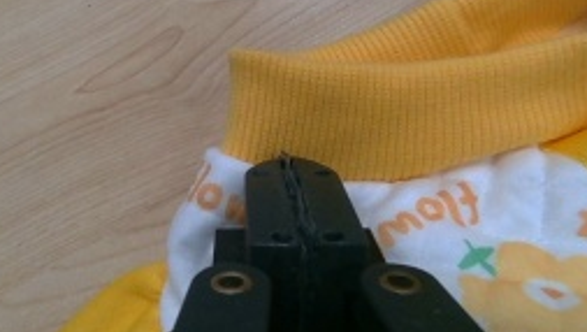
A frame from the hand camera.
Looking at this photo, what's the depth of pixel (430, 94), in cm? 9.7
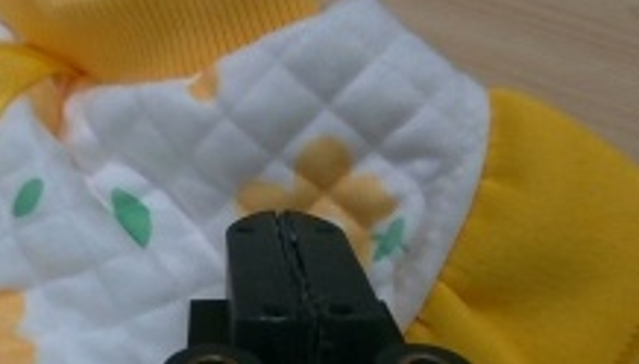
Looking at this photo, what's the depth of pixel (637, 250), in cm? 9.8
